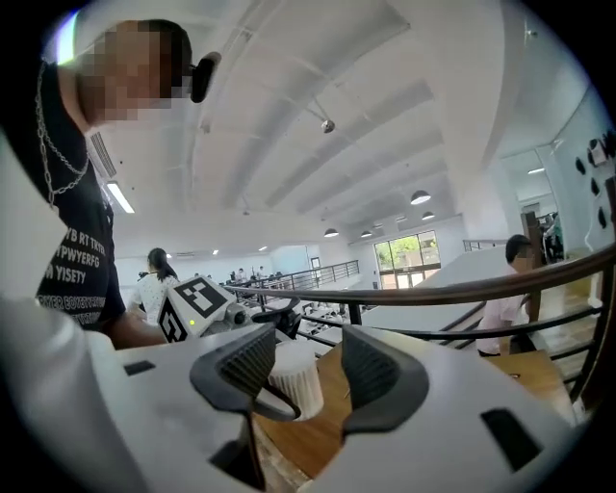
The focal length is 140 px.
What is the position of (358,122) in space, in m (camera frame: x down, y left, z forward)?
(-2.475, -0.966, 2.205)

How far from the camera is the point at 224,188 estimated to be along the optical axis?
3360 millimetres

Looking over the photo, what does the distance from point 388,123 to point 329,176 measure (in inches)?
82.14

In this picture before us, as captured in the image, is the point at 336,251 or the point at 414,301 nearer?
the point at 414,301

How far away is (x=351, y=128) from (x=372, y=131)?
41.7 cm

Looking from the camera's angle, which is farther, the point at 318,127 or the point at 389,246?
the point at 389,246

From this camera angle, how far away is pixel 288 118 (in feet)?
6.079

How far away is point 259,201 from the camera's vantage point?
4.744 meters

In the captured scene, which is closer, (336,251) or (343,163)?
(343,163)

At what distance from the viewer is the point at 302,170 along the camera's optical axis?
11.648ft

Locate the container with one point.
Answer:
[293,378]

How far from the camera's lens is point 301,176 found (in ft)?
11.983

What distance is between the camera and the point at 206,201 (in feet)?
11.841

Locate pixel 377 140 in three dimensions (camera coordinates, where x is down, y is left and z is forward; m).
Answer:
(-2.489, -1.558, 2.639)

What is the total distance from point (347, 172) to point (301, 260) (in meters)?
3.539

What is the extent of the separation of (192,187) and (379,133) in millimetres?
4218

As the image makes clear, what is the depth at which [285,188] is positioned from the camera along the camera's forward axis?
416.3cm

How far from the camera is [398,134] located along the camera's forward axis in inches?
95.49
